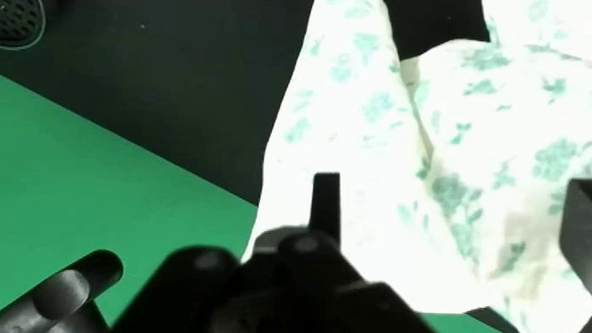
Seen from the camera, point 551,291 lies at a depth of 18.3 centimetres.
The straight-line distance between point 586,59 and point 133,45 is 31.6 centimetres.
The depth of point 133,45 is 43.6 centimetres.
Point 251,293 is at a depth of 11.7 centimetres.
